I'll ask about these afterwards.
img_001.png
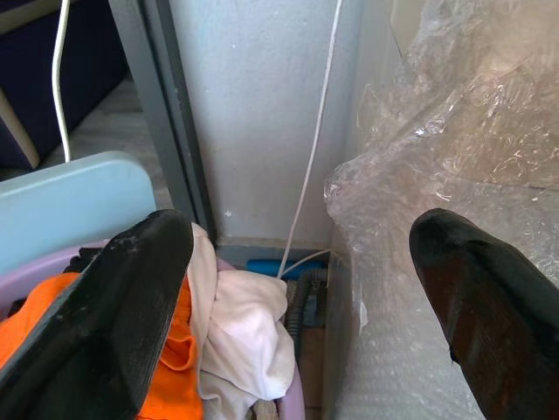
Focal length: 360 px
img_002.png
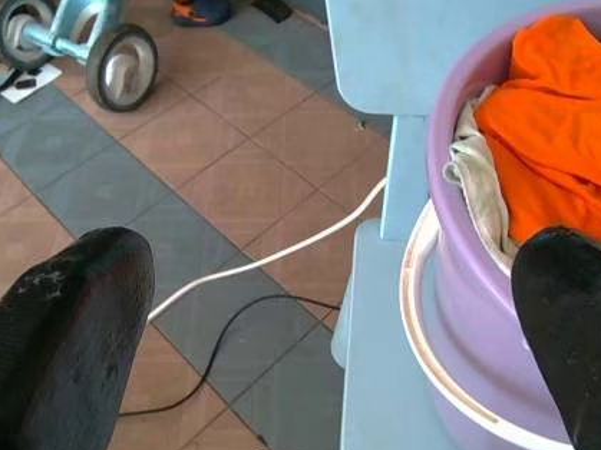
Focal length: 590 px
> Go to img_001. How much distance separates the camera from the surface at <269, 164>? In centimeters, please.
About 85.6 centimetres.
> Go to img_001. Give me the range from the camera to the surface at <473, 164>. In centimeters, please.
About 13.6 centimetres.
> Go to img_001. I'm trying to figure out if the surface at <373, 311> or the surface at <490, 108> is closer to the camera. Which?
The surface at <490, 108>.
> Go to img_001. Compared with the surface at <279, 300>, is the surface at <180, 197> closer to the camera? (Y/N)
N.
